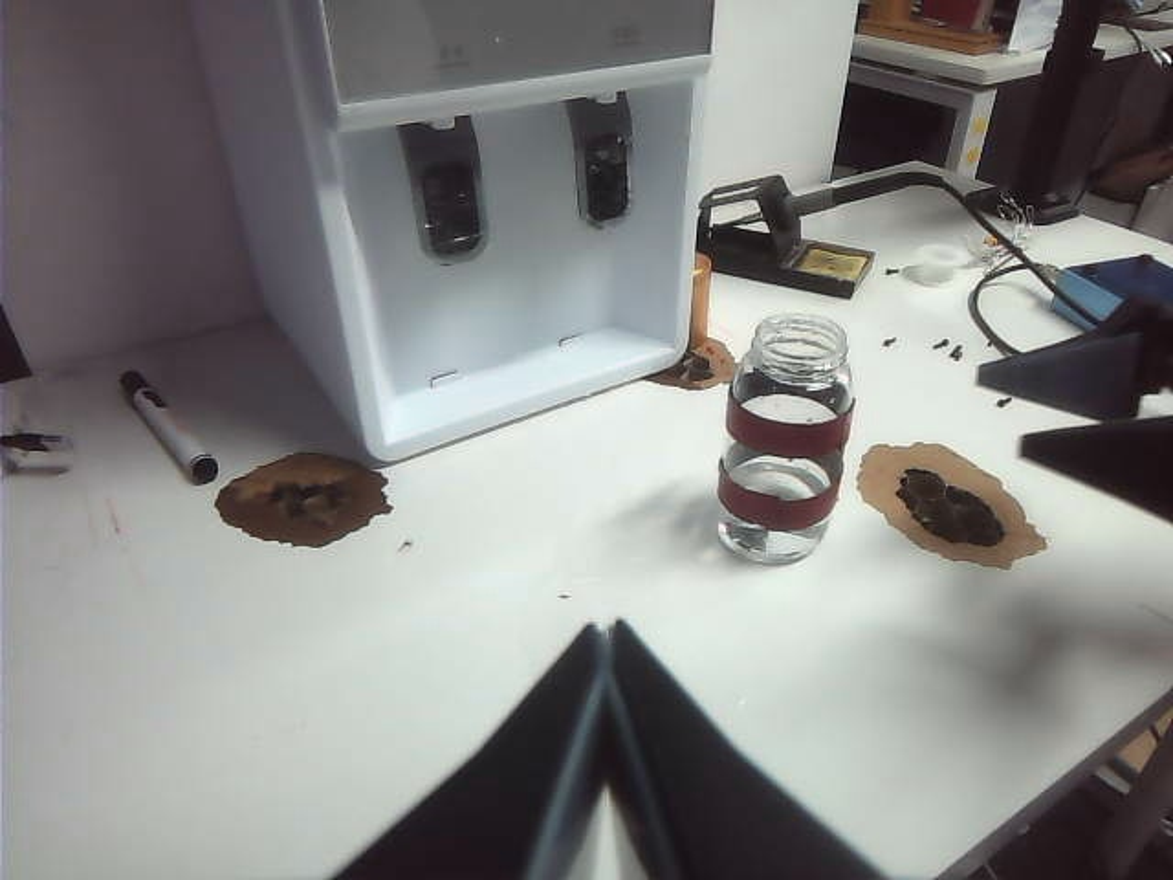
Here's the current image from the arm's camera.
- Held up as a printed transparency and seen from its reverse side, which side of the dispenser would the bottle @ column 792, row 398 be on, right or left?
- Left
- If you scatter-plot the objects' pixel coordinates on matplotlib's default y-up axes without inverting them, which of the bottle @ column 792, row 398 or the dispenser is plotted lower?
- The dispenser
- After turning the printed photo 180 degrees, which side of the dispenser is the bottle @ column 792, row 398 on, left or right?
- Left
